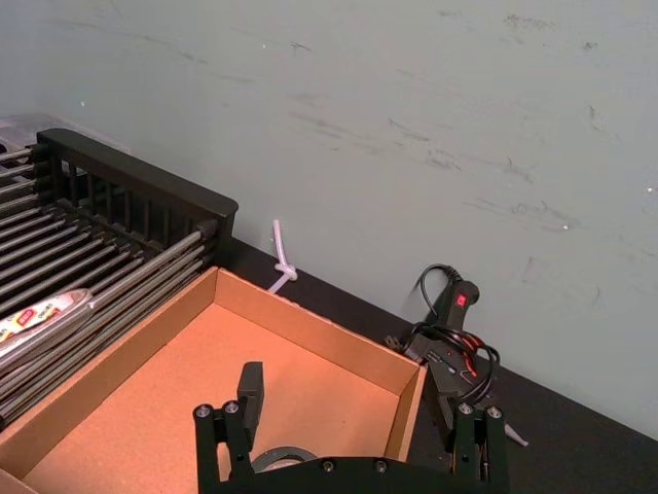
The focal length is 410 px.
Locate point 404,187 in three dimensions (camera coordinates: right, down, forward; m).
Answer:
(0.068, -0.061, 0.380)

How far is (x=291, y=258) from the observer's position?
464mm

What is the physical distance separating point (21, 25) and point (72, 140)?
0.232 meters

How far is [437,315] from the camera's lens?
414mm

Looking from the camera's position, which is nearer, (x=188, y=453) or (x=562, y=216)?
(x=188, y=453)

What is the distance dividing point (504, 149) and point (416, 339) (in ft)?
0.570

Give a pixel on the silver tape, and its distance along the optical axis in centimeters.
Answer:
[280,453], 24.6 centimeters

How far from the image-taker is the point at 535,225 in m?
0.349

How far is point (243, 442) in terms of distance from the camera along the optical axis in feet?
0.470

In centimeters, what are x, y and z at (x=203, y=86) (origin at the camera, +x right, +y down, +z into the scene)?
(-13.4, -17.3, 42.0)

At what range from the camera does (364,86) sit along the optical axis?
356 mm

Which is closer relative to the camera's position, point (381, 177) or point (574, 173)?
point (574, 173)

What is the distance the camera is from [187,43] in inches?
16.03

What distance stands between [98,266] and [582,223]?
0.428 meters

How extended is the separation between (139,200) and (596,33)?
15.77 inches

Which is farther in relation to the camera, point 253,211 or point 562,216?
point 253,211

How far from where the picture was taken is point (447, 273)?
39.6cm

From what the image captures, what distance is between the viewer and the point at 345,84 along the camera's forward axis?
14.24 inches
